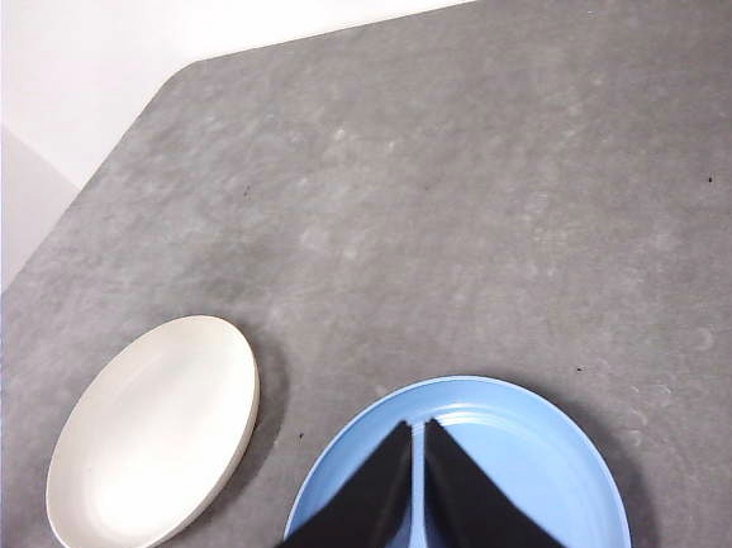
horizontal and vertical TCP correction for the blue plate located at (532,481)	Right 7 cm and down 14 cm.
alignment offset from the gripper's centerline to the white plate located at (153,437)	Left 22 cm and down 20 cm.
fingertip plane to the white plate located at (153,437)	30 cm.
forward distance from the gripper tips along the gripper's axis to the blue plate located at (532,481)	16 cm.
